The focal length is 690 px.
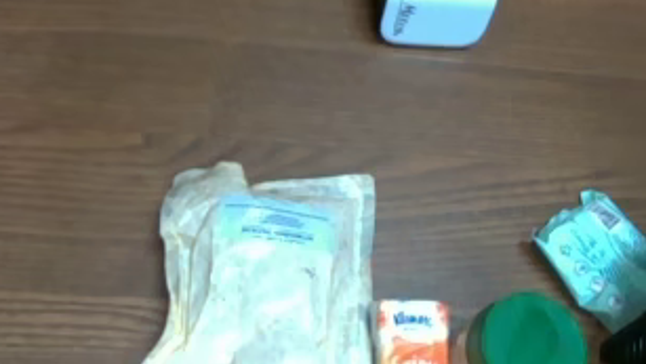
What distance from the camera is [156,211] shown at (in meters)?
0.47

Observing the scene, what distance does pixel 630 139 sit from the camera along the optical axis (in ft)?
1.87

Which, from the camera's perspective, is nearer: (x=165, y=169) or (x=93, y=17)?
(x=165, y=169)

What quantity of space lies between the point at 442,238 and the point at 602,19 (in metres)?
0.28

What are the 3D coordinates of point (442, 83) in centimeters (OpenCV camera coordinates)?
(9.9, -8.1, 56.3)

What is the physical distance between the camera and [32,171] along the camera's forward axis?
474 mm

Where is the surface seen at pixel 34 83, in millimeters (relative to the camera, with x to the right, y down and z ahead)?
(-208, -71, 503)

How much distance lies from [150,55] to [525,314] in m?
0.33

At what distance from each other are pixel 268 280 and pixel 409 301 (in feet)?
0.30

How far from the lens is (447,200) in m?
0.52

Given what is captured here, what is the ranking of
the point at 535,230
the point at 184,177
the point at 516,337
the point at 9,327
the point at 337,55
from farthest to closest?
the point at 337,55 → the point at 535,230 → the point at 184,177 → the point at 9,327 → the point at 516,337

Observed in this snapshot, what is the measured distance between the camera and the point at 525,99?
1.870ft

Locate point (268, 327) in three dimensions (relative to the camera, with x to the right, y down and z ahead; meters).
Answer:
(-0.034, 0.090, 0.422)

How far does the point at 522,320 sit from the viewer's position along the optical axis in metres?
0.39

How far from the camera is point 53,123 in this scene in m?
0.49

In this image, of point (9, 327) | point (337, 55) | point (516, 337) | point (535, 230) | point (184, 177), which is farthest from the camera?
point (337, 55)

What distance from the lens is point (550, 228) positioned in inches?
19.56

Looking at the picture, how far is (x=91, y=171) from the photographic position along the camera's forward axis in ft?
1.58

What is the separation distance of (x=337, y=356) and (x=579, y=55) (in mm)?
354

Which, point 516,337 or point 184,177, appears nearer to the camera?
point 516,337

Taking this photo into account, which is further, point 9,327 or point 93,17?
point 93,17

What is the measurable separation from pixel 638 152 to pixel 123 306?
16.79 inches

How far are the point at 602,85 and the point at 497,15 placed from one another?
0.11 meters
